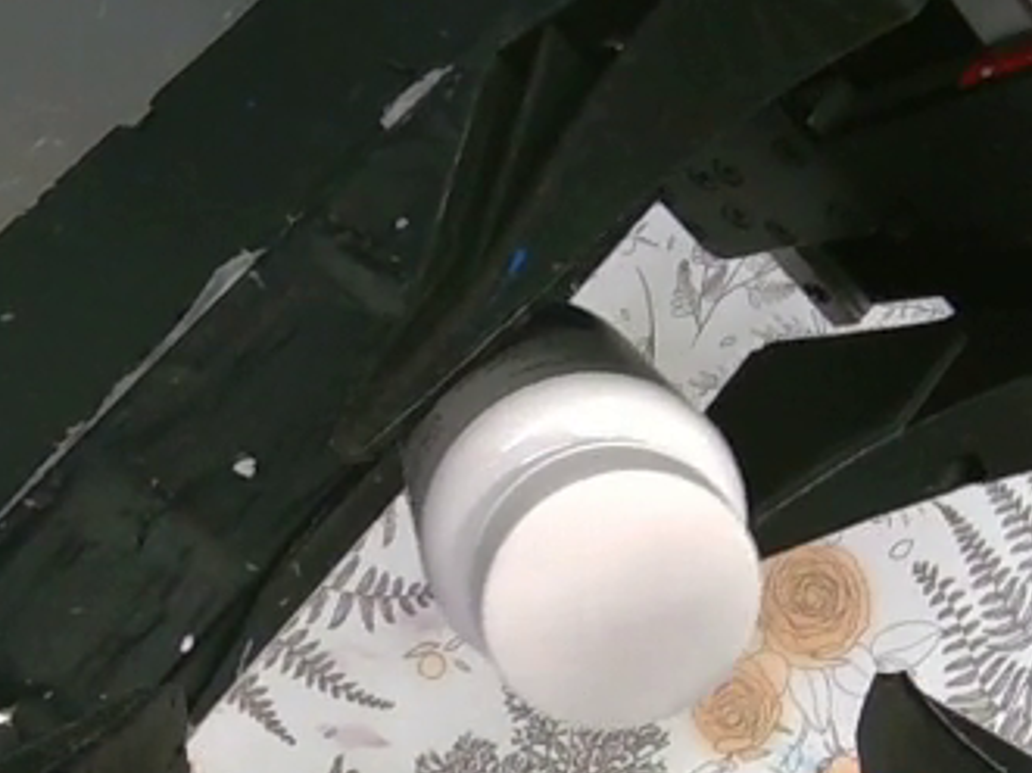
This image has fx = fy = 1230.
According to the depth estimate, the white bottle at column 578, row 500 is 15.9 cm from the camera.
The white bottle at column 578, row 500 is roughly 6.1 cm across.
